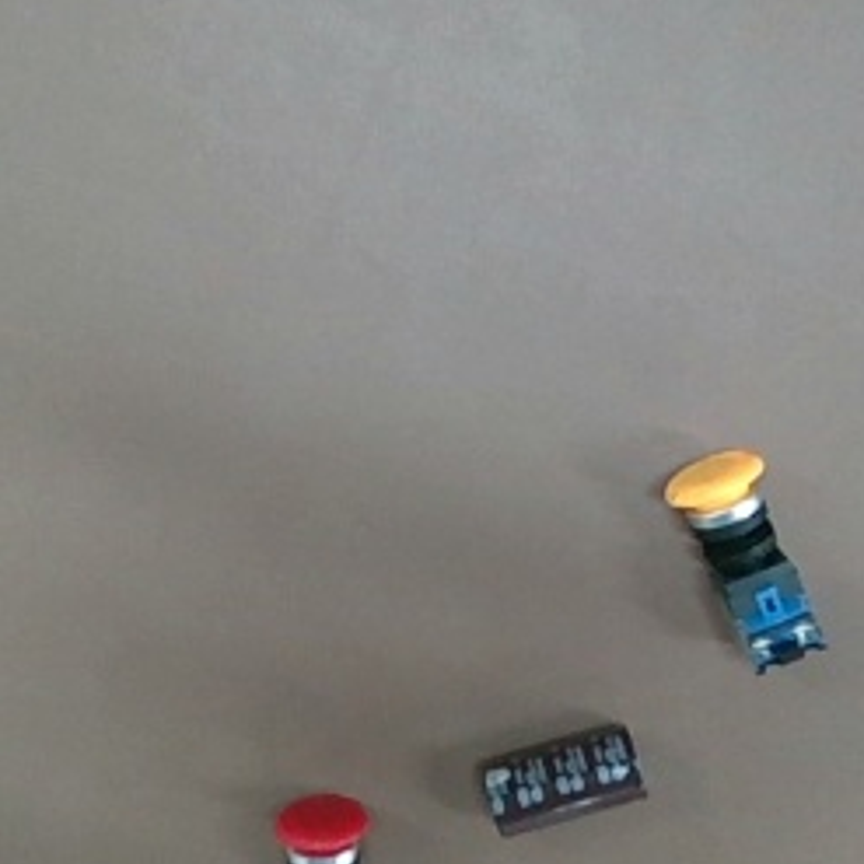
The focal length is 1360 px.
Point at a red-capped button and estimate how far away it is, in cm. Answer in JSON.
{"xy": [323, 827], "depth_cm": 54.1}
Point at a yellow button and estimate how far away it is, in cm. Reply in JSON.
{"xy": [704, 487], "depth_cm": 50.5}
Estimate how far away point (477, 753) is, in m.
0.558
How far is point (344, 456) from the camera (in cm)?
54.5
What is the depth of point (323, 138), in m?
0.530
